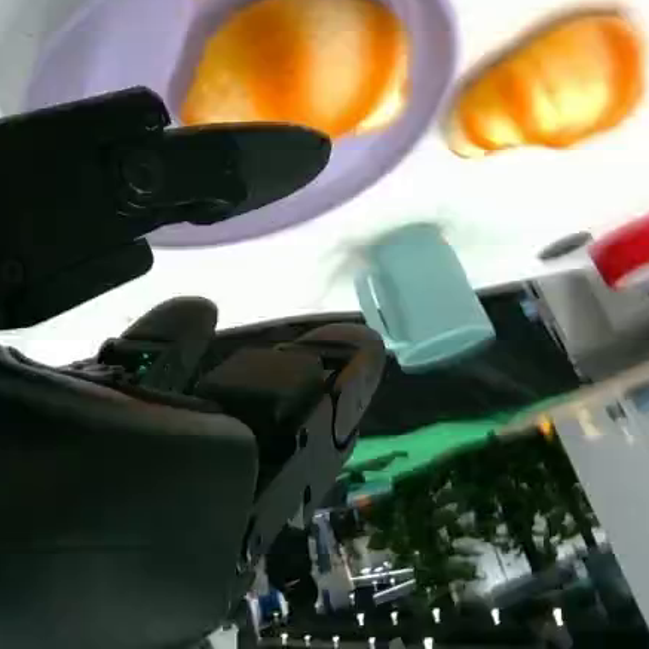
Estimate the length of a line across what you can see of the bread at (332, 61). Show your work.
Real size: about 8.9 cm
Edges: (203, 48), (407, 69)
Apparent size = sqrt((407 - 203)^2 + (69 - 48)^2) = 205 px
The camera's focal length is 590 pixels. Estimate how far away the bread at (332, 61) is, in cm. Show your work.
Distance from the camera = focal length * real size / apparent size = 590 * 8.9 / 205 = 25.6 cm
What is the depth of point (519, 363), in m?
1.020
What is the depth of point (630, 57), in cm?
30.1
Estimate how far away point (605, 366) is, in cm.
193.9
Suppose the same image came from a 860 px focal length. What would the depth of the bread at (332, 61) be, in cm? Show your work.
Distance from the camera = focal length * real size / apparent size = 860 * 8.9 / 205 = 37.3 cm
